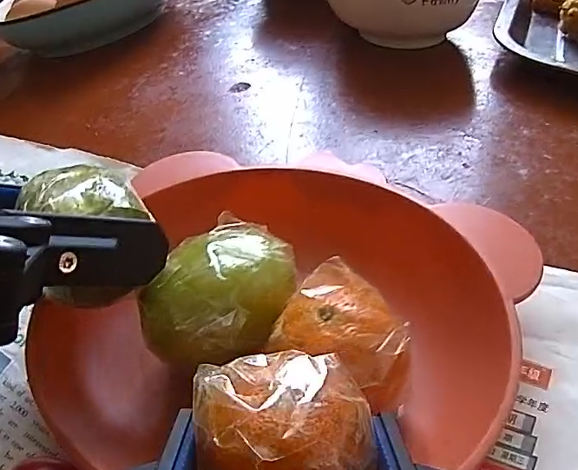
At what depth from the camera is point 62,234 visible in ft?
0.408

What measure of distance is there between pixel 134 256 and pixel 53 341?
0.049 meters

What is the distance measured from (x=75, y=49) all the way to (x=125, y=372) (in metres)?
0.326

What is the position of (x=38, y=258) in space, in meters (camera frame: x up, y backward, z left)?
(-0.004, -0.104, 0.053)

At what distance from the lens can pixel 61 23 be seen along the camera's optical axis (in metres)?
0.360

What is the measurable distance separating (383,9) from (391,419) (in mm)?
259

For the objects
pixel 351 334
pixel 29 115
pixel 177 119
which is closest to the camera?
pixel 351 334

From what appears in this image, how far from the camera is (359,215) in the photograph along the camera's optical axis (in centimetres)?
19.0

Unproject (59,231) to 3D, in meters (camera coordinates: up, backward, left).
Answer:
(0.002, -0.123, 0.057)

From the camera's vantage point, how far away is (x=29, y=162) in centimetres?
27.5

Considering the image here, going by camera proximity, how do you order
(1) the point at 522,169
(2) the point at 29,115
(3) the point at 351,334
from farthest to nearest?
(2) the point at 29,115, (1) the point at 522,169, (3) the point at 351,334

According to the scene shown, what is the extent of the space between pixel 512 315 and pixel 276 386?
3.03 inches

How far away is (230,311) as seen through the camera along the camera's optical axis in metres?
0.142

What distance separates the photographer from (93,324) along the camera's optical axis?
0.175 metres

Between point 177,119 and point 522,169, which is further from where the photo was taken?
point 177,119

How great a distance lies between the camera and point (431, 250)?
0.565 ft

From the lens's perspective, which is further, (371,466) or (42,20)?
(42,20)

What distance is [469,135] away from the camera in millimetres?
254

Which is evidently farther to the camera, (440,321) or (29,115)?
(29,115)

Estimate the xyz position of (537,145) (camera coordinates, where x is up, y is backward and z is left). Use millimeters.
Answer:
(47, -244, -124)

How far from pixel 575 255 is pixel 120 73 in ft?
1.020

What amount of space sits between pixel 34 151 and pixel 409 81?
22.1 cm

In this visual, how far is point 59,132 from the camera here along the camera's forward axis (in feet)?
1.001
